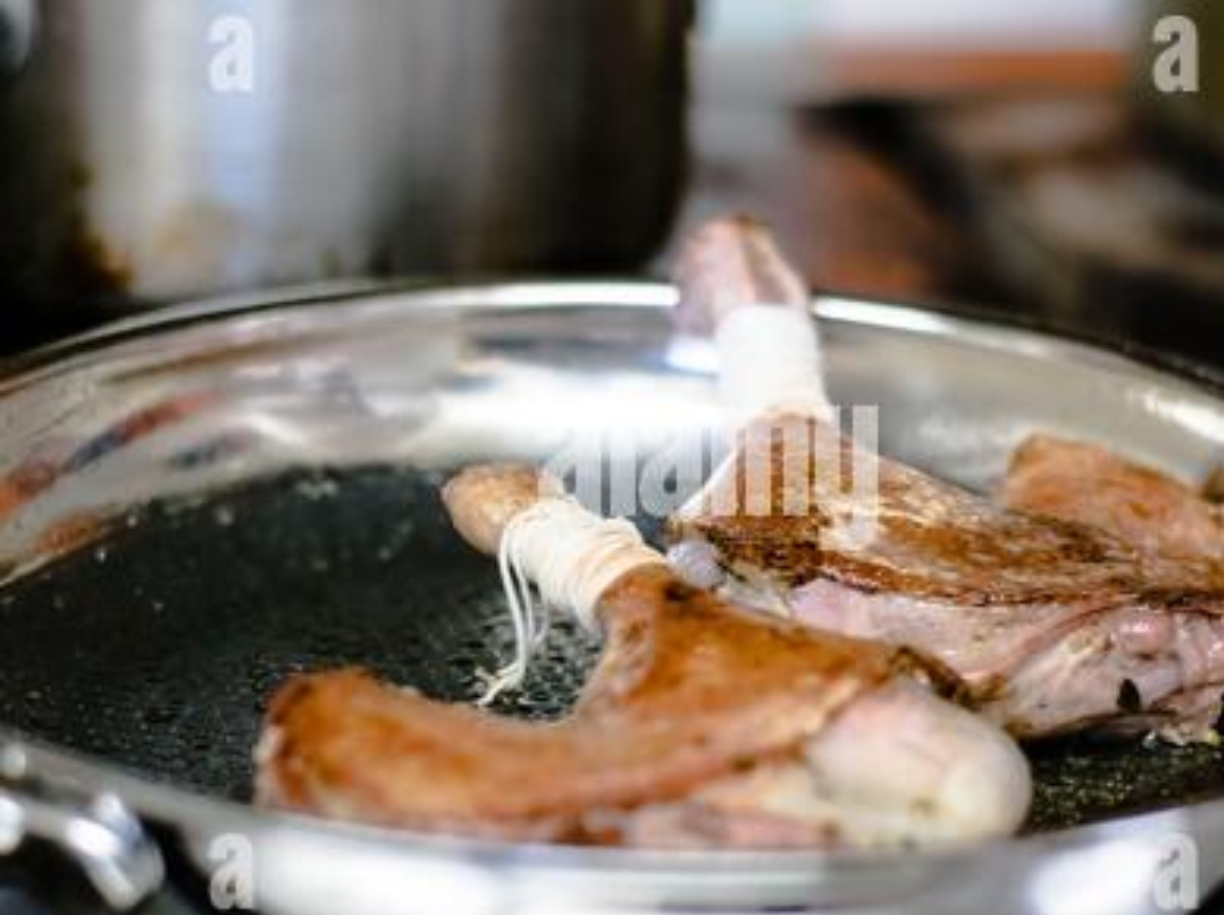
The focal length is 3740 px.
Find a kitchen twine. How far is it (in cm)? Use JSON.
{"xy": [558, 573], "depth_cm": 70.6}
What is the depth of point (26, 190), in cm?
88.7
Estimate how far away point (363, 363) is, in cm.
84.2
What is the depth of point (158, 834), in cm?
60.3
